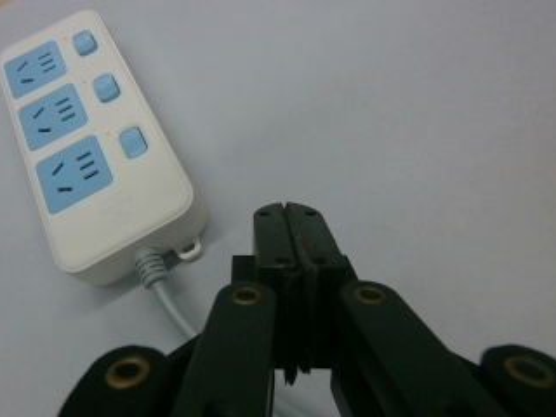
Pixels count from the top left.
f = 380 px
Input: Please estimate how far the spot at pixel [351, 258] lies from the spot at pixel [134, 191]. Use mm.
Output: around 107 mm
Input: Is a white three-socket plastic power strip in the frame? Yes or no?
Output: yes
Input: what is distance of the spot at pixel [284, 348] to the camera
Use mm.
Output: around 81 mm
